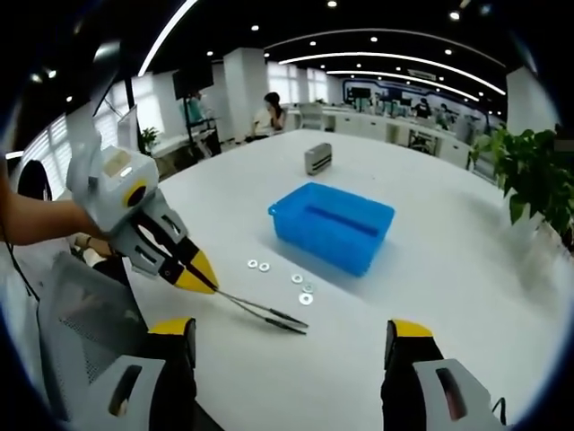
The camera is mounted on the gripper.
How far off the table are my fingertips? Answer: 78 mm
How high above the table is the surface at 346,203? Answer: 35 mm
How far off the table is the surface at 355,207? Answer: 33 mm
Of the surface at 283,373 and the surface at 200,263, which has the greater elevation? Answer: the surface at 200,263
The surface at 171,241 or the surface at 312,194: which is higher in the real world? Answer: the surface at 171,241
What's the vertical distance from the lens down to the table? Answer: 205 mm
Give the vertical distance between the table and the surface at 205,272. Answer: 55 mm
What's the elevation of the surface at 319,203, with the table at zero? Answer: 19 mm
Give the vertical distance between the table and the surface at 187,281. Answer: 62 mm
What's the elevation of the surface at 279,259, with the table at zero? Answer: 0 mm
